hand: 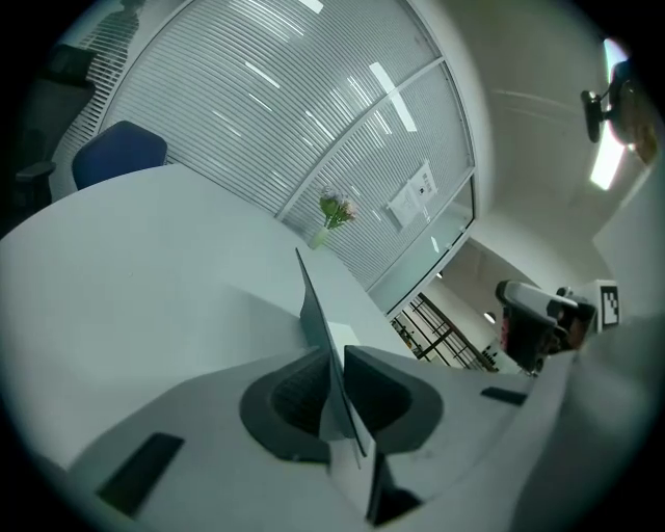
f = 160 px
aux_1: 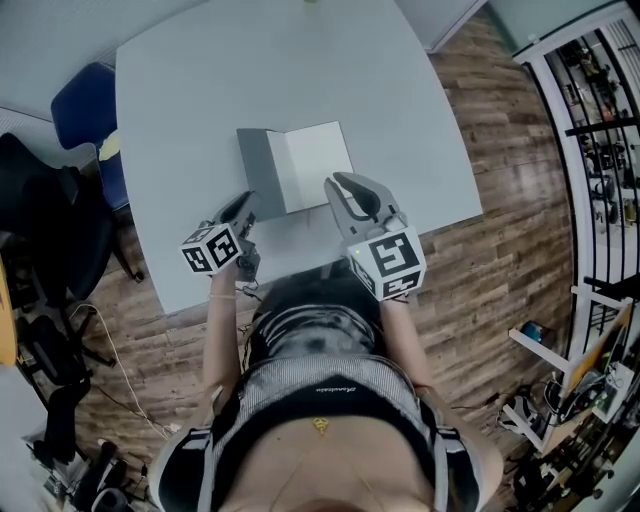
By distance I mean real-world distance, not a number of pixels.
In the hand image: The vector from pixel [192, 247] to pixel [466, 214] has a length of 255.8 cm.
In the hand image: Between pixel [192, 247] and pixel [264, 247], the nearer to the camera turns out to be pixel [192, 247].
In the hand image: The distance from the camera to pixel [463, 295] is 400.1 cm.
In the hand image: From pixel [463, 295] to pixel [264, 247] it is 564.5 cm.
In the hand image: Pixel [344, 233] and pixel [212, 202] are 76.8 cm apart.
